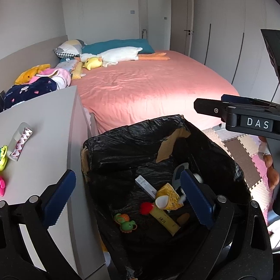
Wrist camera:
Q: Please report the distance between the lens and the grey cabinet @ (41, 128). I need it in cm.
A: 24.0 cm
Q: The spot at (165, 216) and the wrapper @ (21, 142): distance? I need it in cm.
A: 44.8 cm
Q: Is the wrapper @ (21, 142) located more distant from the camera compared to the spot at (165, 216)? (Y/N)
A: N
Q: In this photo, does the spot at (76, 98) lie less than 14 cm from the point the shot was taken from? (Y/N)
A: N
